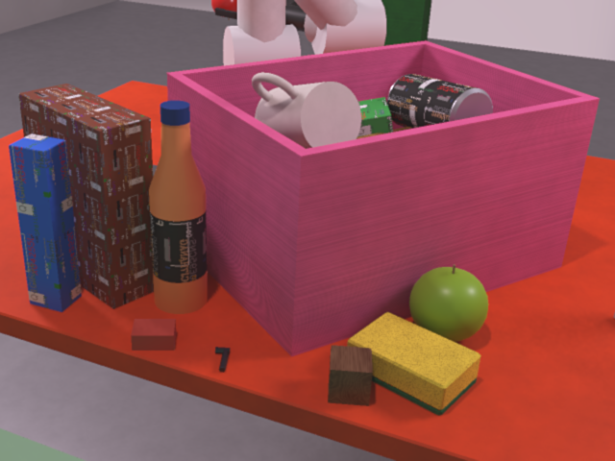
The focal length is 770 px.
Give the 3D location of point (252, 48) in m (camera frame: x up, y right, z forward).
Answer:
(0.299, -0.091, 1.268)

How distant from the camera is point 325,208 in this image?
734 millimetres

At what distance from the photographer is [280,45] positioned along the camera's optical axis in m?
1.281

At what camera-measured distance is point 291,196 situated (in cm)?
72.2

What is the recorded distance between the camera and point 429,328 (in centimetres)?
80.5

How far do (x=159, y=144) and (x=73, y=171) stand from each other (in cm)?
49.9

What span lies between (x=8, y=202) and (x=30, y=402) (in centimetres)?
83.9

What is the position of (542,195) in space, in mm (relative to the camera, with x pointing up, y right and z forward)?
(41, 272, 909)

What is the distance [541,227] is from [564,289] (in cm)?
8.1

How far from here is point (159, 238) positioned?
814mm

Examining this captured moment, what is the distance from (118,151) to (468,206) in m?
0.377

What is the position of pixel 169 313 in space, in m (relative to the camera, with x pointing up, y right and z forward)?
(-0.092, -0.153, 0.852)

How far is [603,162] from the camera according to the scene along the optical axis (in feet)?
4.357

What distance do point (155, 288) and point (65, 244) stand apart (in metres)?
0.108

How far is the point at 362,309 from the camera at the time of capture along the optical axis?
82.2cm

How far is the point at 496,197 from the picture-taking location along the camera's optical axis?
34.06 inches

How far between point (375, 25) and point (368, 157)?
2.399 feet

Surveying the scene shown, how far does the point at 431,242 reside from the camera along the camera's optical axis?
838 millimetres
